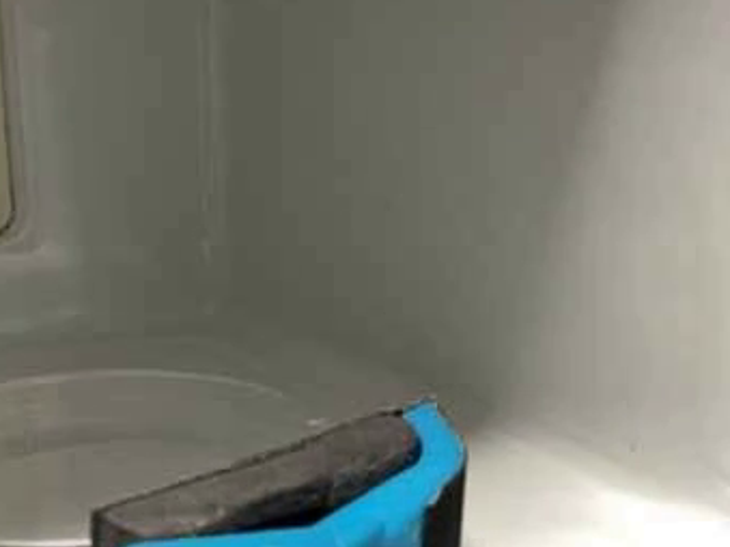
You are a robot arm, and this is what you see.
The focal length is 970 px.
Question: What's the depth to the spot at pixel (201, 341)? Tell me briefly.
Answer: Around 328 millimeters.

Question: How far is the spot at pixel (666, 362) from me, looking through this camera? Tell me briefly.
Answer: That's 200 millimeters.

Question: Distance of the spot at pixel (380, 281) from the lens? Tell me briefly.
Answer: About 285 millimeters from the camera.

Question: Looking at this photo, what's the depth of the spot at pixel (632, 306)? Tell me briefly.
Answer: 205 millimeters, roughly.

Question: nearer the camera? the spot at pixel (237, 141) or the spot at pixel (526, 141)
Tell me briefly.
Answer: Closer: the spot at pixel (526, 141)

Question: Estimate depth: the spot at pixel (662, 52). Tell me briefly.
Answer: Close to 191 millimeters.

